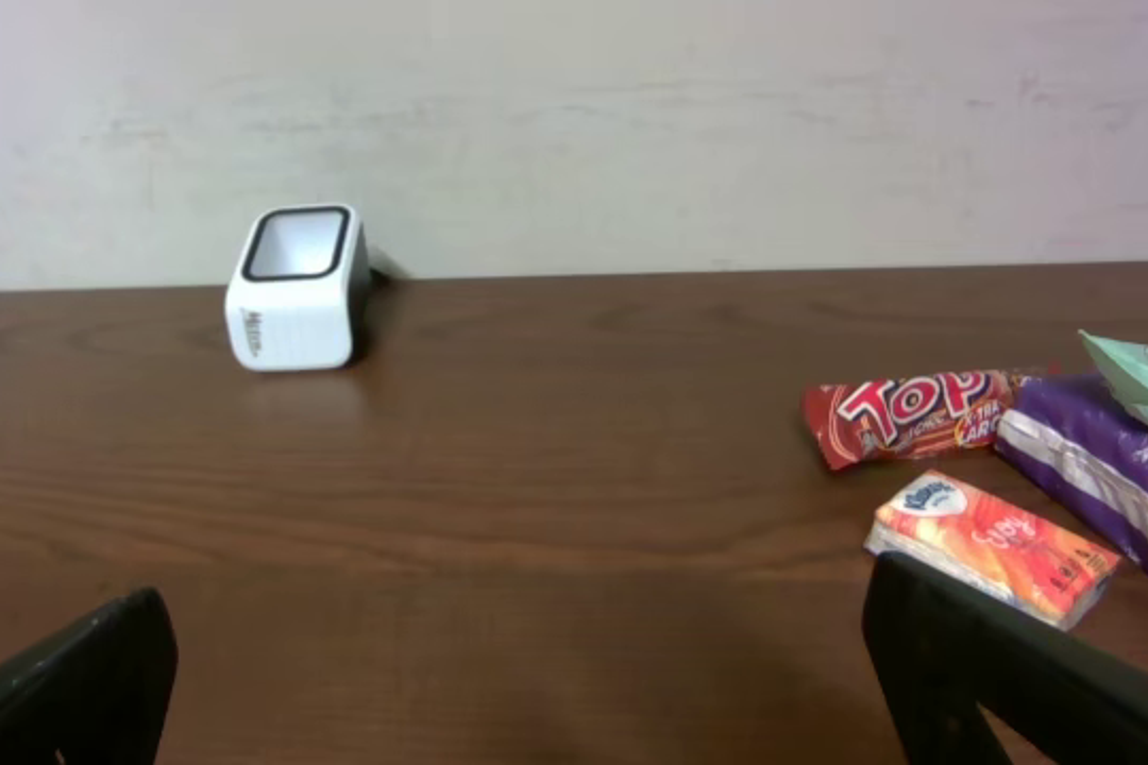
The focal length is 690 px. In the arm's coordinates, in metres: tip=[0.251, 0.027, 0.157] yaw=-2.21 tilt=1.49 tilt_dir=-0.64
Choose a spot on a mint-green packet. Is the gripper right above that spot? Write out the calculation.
Mint-green packet: at (1144, 368)
Going straight down, the gripper lands: below the picture
Gap right in the picture ≈ 0.257 m
Gap up in the picture ≈ 0.180 m
Picture right, in the arm's axes = (cos(yaw), sin(yaw)) = (cos(-2.21), sin(-2.21)) = (-0.597, -0.803)
Picture up, in the arm's axes = (-sin(yaw), cos(yaw)) = (0.803, -0.597)
Move = gap right · picture right + gap up · picture up = 0.257 · (-0.597, -0.803) + 0.180 · (0.803, -0.597) = (-0.009, -0.314) m
Goal = tip + move = (0.251, 0.027) + (-0.009, -0.314) = (0.242, -0.287) m
Length of the move = √((-0.009)² + (-0.314)²) = 0.314 m
Lined up (within 0.02 m)? 0.314 ≥ 0.02, so no
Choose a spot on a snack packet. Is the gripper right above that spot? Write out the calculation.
Snack packet: at (913, 417)
Going straight down, the gripper lands: below the picture
Gap right in the picture ≈ 0.203 m
Gap up in the picture ≈ 0.232 m
Picture right, in the arm's axes = (cos(yaw), sin(yaw)) = (cos(-2.21), sin(-2.21)) = (-0.597, -0.803)
Picture up, in the arm's axes = (-sin(yaw), cos(yaw)) = (0.803, -0.597)
Move = gap right · picture right + gap up · picture up = 0.203 · (-0.597, -0.803) + 0.232 · (0.803, -0.597) = (0.065, -0.302) m
Goal = tip + move = (0.251, 0.027) + (0.065, -0.302) = (0.316, -0.275) m
Length of the move = √(0.065² + (-0.302)²) = 0.309 m
Lined up (within 0.02 m)? 0.309 ≥ 0.02, so no
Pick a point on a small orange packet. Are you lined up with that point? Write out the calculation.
Small orange packet: at (951, 523)
Going straight down, the gripper lands: below the picture
Gap right in the picture ≈ 0.180 m
Gap up in the picture ≈ 0.155 m
Picture right, in the arm's axes = (cos(yaw), sin(yaw)) = (cos(-2.21), sin(-2.21)) = (-0.597, -0.803)
Picture up, in the arm's axes = (-sin(yaw), cos(yaw)) = (0.803, -0.597)
Move = gap right · picture right + gap up · picture up = 0.180 · (-0.597, -0.803) + 0.155 · (0.803, -0.597) = (0.017, -0.237) m
Goal = tip + move = (0.251, 0.027) + (0.017, -0.237) = (0.268, -0.210) m
Length of the move = √(0.017² + (-0.237)²) = 0.238 m
Lined up (within 0.02 m)? 0.238 ≥ 0.02, so no
